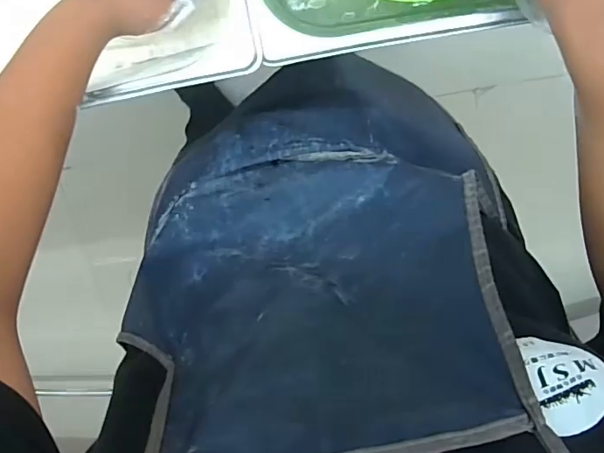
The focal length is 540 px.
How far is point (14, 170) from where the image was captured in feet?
0.89

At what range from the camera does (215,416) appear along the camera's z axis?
0.24 m

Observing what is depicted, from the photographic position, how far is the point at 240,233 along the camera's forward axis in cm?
38.1

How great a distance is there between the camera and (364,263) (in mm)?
327

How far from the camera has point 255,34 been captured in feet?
1.17

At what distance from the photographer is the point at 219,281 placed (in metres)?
0.34

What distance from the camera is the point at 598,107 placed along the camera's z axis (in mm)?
292

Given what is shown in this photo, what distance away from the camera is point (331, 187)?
1.172ft

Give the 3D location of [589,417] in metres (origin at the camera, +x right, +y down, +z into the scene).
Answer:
(0.133, 0.089, 0.210)

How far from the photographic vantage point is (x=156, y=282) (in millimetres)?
381
